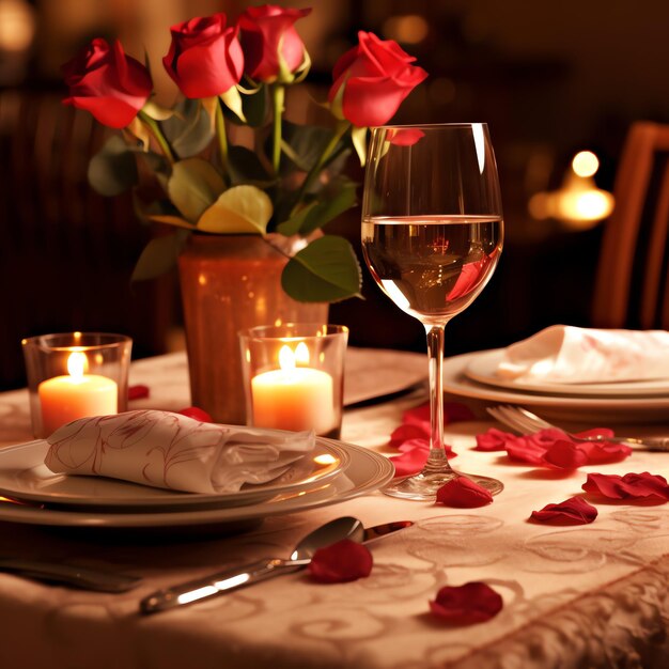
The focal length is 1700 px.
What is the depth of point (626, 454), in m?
1.071
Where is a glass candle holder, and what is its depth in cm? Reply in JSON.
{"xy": [295, 376], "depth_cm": 109.0}
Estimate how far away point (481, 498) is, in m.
0.950
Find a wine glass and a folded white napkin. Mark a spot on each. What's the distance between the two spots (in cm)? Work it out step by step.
Wine glass: at (433, 248), depth ≈ 96.7 cm
Folded white napkin: at (174, 451), depth ≈ 88.2 cm
Difference across the image ≈ 17.7 cm
Depth difference = 96.7 - 88.2 = 8.5 cm
Straight-line distance = √(difference across the image² + depth difference²) = √(17.7² + 8.5²) = 19.6 cm
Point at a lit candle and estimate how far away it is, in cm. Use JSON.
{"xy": [294, 395], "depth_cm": 108.5}
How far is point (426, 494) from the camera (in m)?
0.970
